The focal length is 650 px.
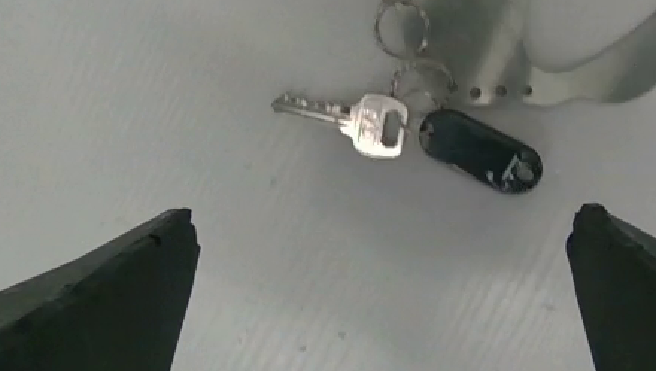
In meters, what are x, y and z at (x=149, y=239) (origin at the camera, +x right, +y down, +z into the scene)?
(-0.033, 0.010, 0.124)

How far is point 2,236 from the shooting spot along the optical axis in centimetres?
27.6

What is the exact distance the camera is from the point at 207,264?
264 mm

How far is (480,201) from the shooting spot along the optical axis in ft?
0.81

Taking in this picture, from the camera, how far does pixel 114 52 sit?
262 millimetres

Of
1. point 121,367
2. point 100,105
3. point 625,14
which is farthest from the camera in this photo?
point 100,105

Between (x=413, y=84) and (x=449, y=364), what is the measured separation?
110 mm

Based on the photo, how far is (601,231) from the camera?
124 millimetres

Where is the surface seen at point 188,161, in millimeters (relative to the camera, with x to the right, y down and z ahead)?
(-55, -10, 261)

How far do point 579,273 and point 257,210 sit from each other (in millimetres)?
146

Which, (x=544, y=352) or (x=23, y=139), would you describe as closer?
(x=544, y=352)

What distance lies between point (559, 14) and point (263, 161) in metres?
0.13

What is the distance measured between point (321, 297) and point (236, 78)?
0.303 ft

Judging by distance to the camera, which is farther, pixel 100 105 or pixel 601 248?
pixel 100 105

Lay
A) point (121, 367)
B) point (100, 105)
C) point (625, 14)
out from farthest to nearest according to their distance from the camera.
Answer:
point (100, 105), point (625, 14), point (121, 367)

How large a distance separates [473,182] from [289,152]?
72mm

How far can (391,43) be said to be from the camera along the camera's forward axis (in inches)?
9.66

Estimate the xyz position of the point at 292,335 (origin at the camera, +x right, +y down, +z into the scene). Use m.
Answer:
(-0.013, 0.059, 0.261)

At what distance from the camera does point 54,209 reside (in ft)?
0.89

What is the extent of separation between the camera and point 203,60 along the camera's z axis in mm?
257

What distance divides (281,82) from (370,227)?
0.218 ft

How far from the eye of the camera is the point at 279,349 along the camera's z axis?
0.26m

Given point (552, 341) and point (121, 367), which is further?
point (552, 341)
